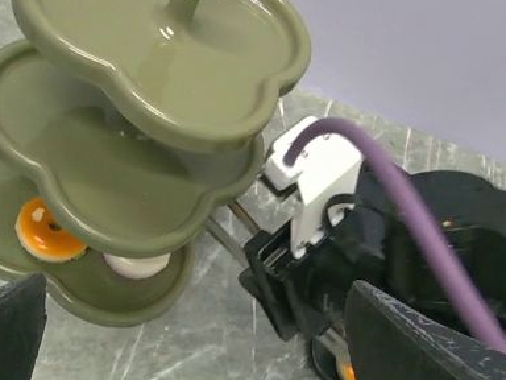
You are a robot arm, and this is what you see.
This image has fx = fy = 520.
### Look at the orange pastry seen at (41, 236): is the olive-green three-tier stand seen at (129, 108) to its left or its right in the photo?
right

### In image coordinates, must the olive-green three-tier stand seen at (129, 108) move up or down to reach the orange pastry?
down

### Is the olive-green three-tier stand seen at (129, 108) closer to the camera or farther from it than the orange pastry?
closer

